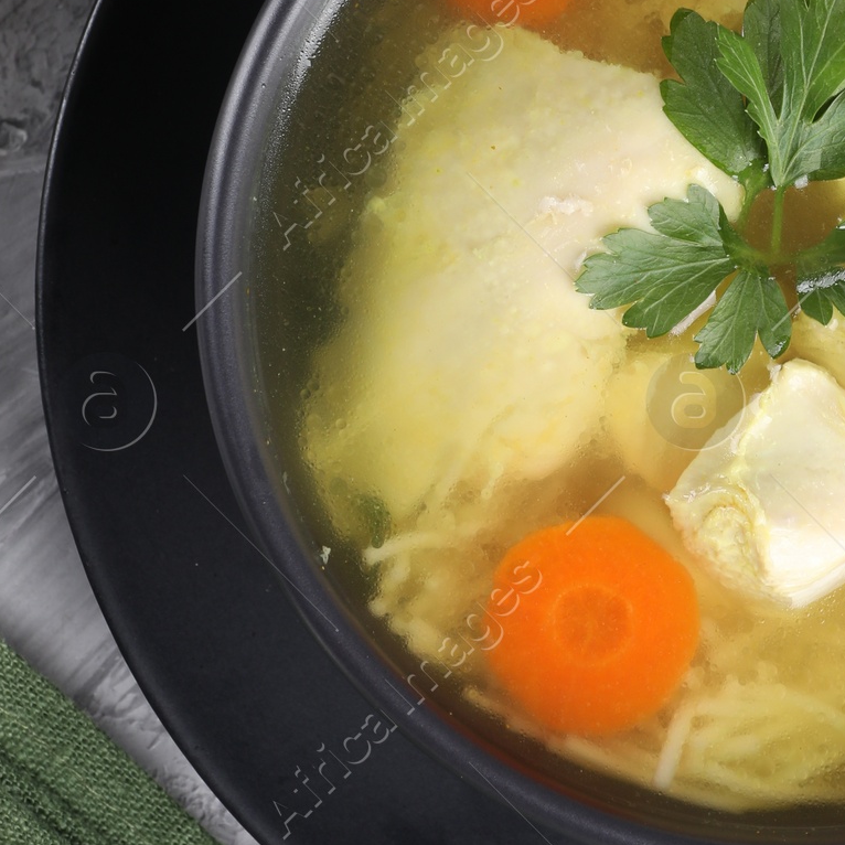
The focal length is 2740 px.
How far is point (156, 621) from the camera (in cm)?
42.9
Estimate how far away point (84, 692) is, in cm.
47.5
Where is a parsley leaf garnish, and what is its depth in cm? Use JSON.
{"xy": [774, 145], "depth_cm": 37.8}
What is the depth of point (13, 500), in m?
0.476
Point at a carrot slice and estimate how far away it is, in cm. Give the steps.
Position in the image: (591, 624)
Edge pixels: (546, 730), (631, 521)
Size in the image = sqrt((631 - 546)**2 + (730 - 521)**2) = 226 px
Physical size ~ 3.2 cm
Distance = focal length * physical size / size in the image = 2740 * 3.2 / 226 = 38.8 cm
